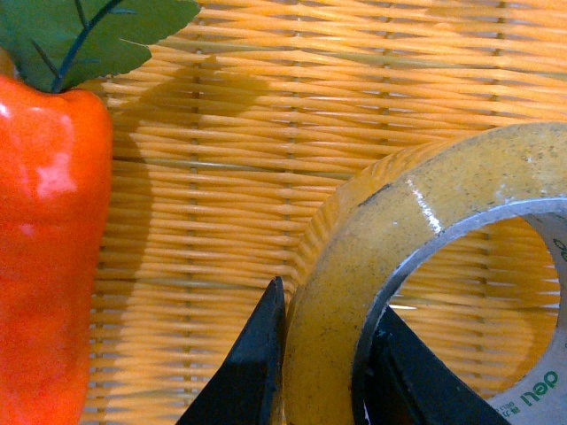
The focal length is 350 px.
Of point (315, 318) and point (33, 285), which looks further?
point (33, 285)

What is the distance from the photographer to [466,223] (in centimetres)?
6.7

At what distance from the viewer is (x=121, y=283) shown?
133mm

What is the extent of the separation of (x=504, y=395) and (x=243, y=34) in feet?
0.534

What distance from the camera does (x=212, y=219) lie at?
13.4 cm

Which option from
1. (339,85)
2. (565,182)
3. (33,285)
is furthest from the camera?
(339,85)

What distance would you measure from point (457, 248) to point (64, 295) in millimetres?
134

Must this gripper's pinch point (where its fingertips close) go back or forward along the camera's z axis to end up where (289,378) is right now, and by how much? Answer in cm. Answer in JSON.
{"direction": "back", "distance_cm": 2.8}

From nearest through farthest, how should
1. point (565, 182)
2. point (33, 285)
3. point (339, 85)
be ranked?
point (565, 182)
point (33, 285)
point (339, 85)

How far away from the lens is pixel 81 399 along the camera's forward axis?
121mm

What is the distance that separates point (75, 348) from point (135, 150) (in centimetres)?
7.1

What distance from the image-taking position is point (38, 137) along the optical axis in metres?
0.091

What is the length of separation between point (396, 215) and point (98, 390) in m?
0.132

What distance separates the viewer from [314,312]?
0.072 metres

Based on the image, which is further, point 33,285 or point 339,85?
point 339,85

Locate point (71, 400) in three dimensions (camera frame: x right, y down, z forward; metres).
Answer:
(-0.069, 0.060, 0.115)

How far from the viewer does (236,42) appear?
0.129 m

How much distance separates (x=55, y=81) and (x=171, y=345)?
0.097 m

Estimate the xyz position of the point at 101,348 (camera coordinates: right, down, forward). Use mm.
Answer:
(-69, 50, 134)

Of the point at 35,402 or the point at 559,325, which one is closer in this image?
the point at 35,402

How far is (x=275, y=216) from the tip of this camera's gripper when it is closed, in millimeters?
40

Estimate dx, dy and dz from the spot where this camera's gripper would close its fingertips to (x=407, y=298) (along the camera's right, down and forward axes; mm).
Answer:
(38, 10, 32)

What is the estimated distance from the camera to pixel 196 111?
0.131 m

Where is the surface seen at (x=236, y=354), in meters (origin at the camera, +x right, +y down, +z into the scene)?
(-0.009, 0.027, 0.070)

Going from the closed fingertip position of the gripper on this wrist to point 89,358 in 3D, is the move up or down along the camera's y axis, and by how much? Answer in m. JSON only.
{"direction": "down", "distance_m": 0.028}

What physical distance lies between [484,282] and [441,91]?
0.239ft

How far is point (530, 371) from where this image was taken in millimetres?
129
